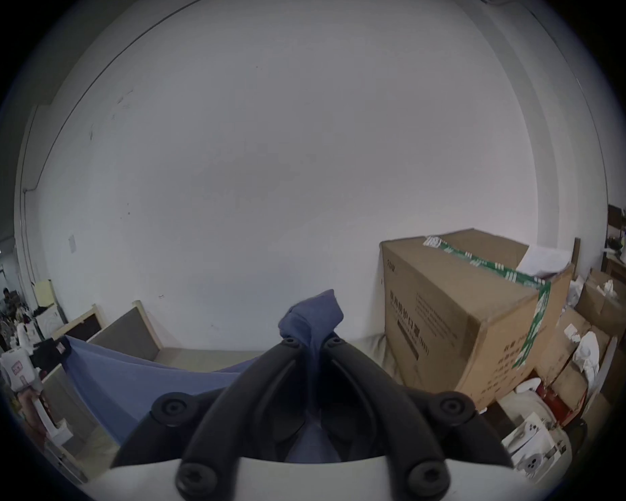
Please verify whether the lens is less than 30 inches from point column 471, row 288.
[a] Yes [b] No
a
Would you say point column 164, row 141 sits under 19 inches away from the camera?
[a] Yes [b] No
b
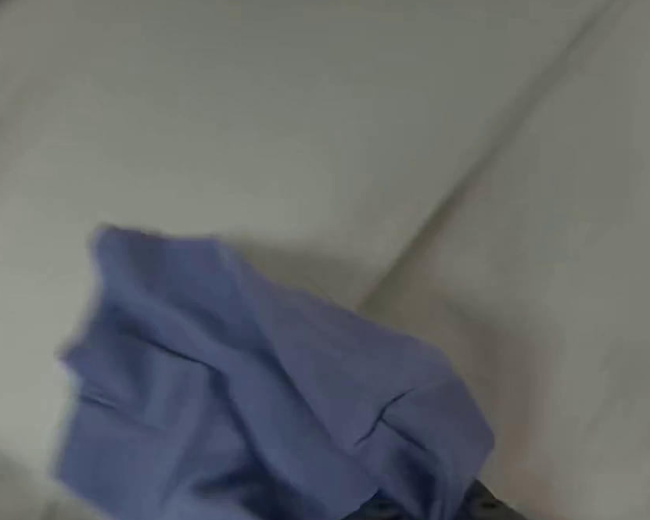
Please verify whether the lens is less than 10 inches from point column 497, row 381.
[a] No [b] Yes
b
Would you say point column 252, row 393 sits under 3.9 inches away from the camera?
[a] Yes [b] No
b
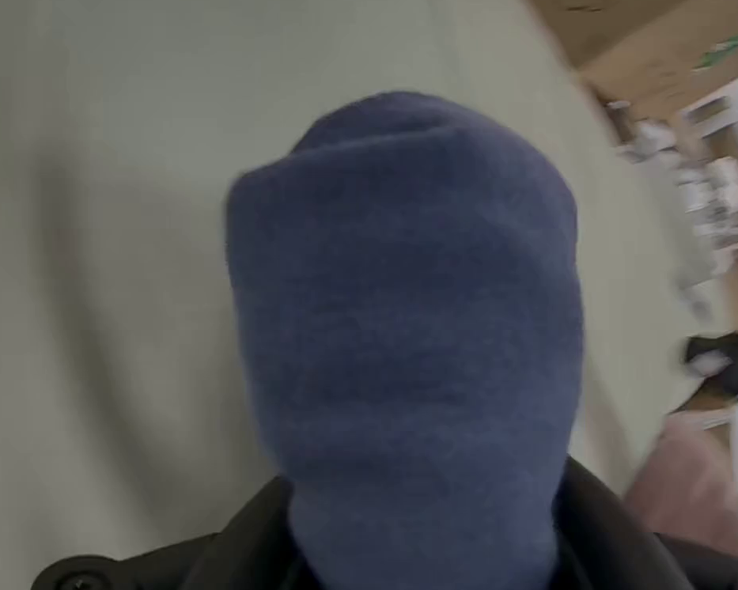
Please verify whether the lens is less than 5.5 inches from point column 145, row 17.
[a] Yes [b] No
b
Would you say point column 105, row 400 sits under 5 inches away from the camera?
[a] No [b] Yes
a
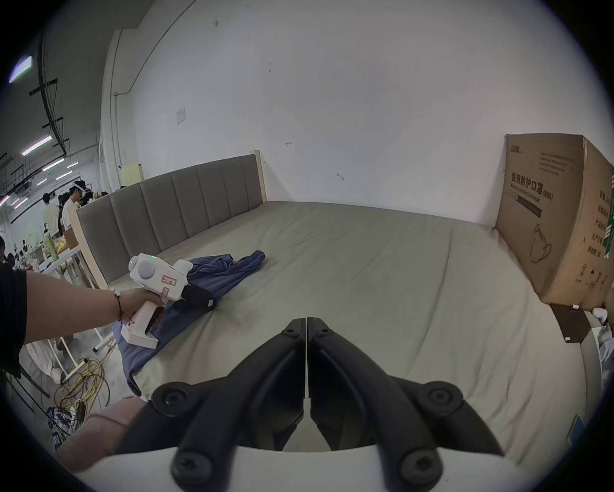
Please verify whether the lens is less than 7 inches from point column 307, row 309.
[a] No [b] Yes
a
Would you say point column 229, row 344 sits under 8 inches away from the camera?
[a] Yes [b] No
b
